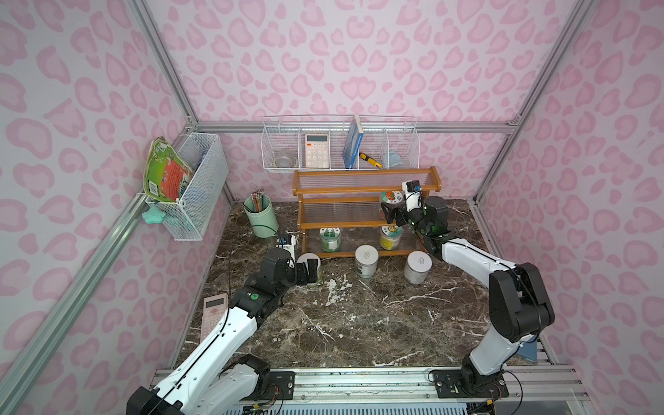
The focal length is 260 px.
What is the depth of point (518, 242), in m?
1.009
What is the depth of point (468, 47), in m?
0.803
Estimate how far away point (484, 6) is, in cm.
72.6
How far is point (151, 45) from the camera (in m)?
0.752
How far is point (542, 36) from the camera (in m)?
0.772
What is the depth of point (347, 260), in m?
1.024
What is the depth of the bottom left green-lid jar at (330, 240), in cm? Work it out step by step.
Real size ≈ 10.6 cm
Edge pixels: (330, 227), (330, 253)
Size in the image = 253 − 227 = 26 px
Distance = focal length × real size ÷ size in the image = 260 × 10.6 ÷ 26 = 106.0 cm
